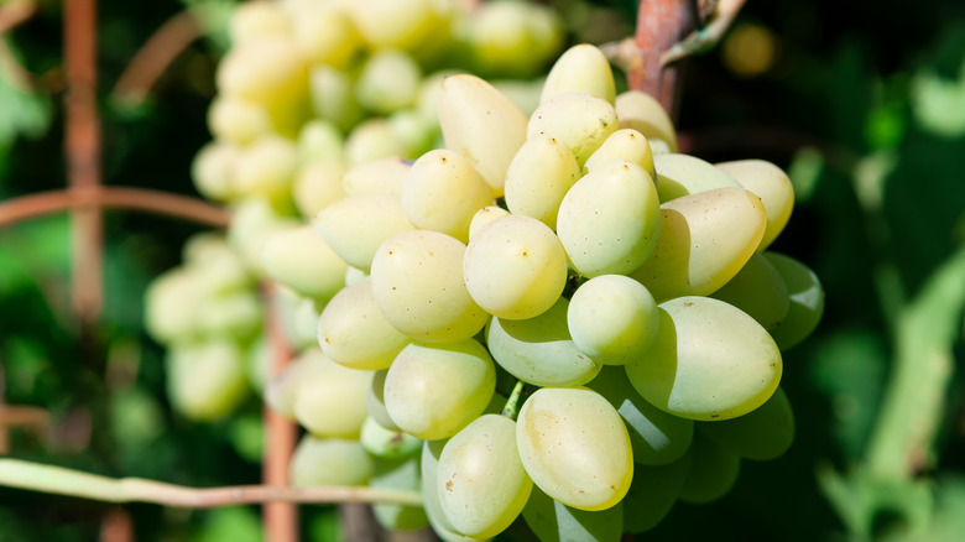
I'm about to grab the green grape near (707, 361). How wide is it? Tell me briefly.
Close to 0.9 inches.
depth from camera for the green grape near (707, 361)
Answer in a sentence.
That's 8.4 inches.
